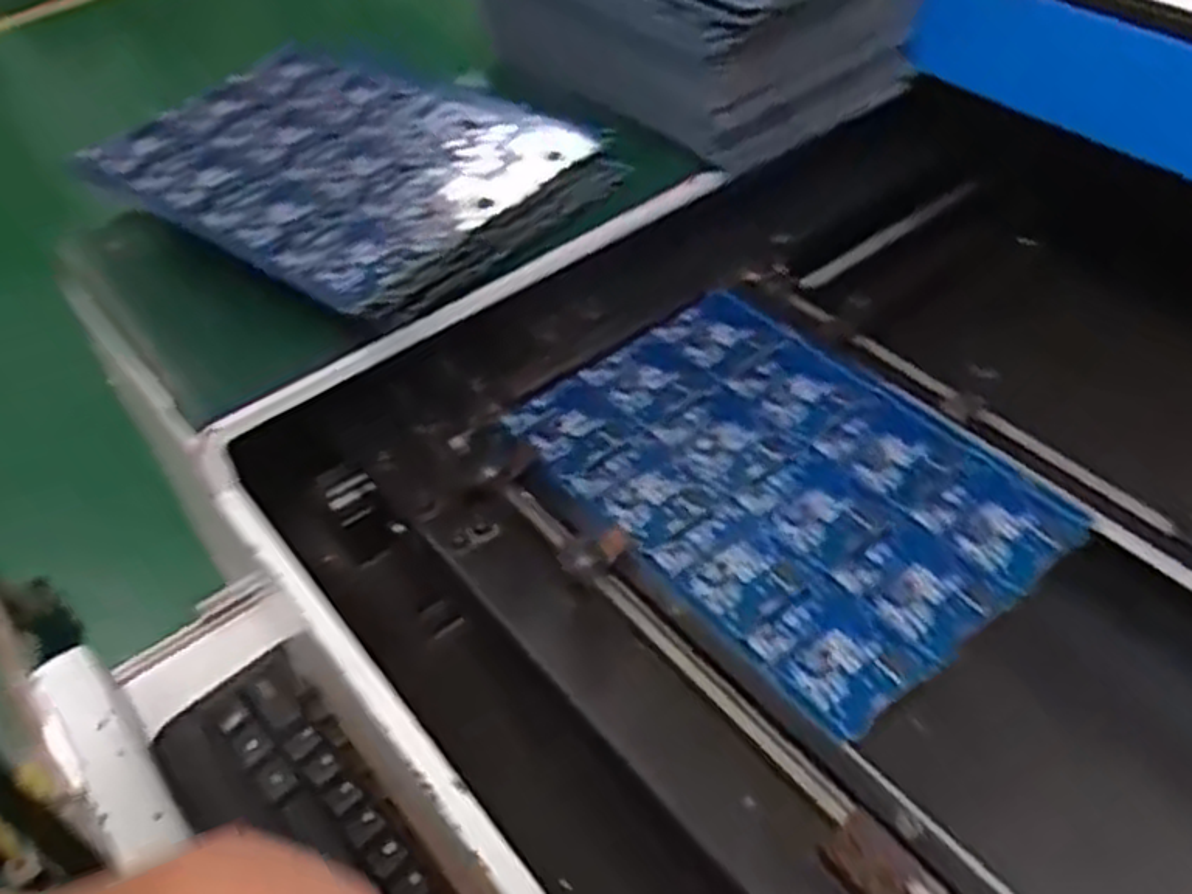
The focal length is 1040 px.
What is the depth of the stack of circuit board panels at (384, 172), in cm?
46.0
